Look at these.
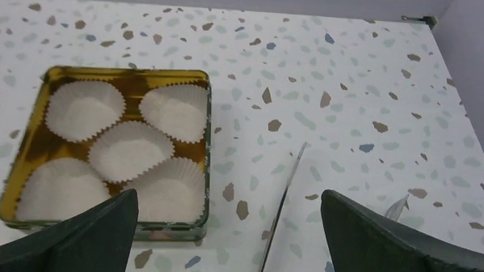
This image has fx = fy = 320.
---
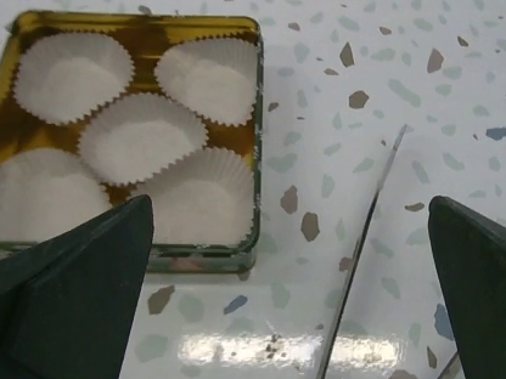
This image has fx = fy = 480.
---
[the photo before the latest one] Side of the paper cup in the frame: left.
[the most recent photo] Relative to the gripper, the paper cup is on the left.
